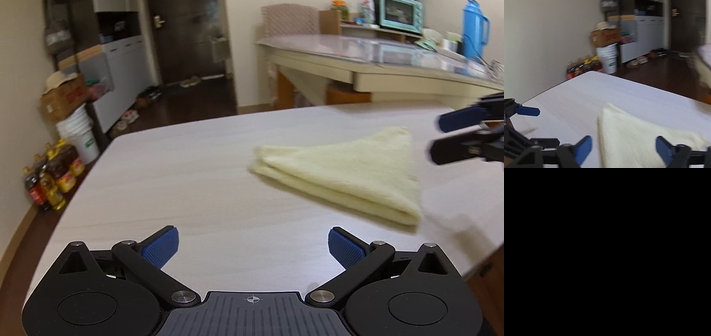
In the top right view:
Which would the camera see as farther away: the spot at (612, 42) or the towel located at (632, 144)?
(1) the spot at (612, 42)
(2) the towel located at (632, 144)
1
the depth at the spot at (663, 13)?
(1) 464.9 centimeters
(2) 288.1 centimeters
2
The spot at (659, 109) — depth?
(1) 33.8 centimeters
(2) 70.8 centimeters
1
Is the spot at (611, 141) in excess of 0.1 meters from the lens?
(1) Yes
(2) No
1
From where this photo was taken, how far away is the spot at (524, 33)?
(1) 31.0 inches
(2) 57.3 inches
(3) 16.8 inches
2
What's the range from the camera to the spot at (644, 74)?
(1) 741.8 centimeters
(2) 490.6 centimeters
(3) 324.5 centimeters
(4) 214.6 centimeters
4
